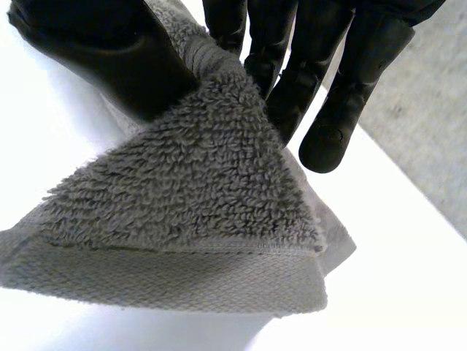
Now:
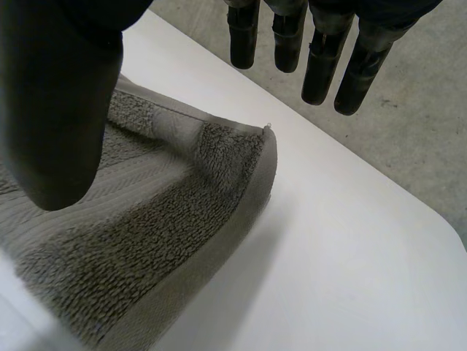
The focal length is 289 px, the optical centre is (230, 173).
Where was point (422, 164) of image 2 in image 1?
out of view
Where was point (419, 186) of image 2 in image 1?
out of view
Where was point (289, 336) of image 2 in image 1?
out of view
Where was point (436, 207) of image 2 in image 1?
out of view
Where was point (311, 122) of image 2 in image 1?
[408, 178]
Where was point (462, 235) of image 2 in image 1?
out of view
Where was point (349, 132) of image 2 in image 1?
[447, 199]
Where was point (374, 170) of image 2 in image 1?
[465, 244]
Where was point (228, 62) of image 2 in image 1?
hidden
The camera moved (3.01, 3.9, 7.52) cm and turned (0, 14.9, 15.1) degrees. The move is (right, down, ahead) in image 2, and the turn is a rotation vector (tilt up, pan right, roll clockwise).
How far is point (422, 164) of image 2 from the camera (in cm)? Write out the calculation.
Match in image 1: out of view, so can't triangulate
Estimated depth: about 52.1 cm
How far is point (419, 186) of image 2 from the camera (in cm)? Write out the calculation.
Match in image 1: out of view, so can't triangulate
Estimated depth: about 53.6 cm
